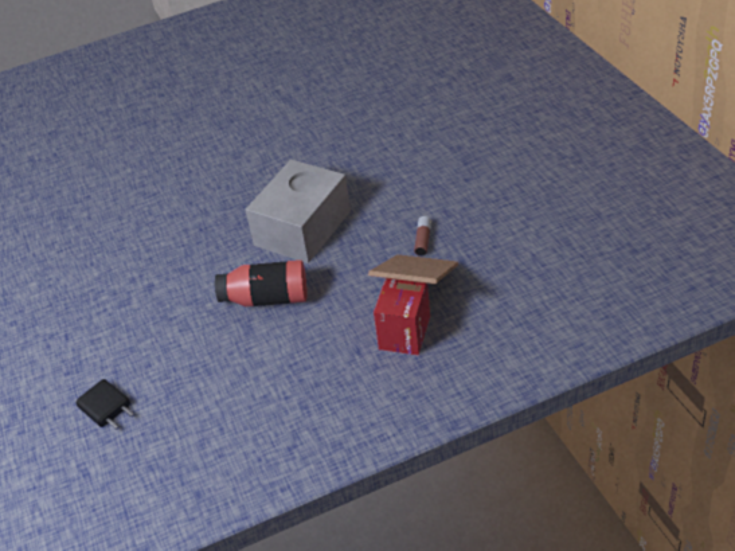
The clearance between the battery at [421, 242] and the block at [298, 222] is 8 cm.
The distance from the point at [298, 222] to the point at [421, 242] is 13 cm.
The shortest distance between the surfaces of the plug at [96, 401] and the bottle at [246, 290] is 14 cm.
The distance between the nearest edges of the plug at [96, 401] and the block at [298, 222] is 24 cm.
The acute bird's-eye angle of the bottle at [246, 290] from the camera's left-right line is 2 deg.
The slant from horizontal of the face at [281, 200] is 0 deg.
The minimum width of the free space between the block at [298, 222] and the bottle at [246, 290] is 3 cm.
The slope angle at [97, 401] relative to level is 0 deg.
